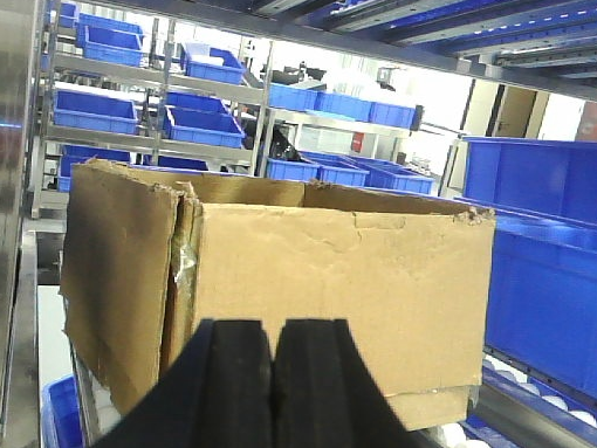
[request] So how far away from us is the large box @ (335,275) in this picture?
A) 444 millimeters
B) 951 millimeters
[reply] A)
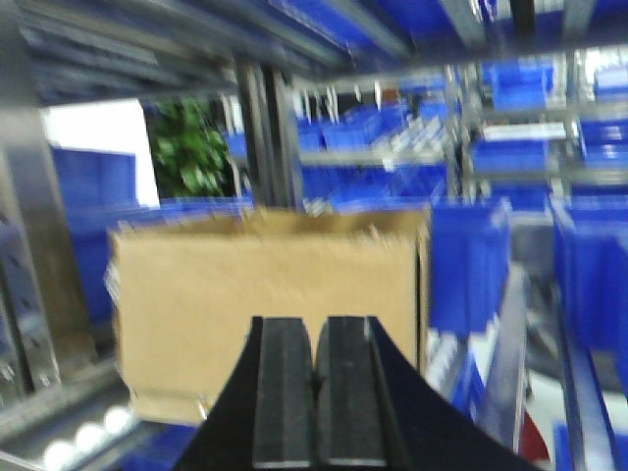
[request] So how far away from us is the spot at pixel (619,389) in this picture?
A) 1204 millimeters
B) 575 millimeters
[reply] B)
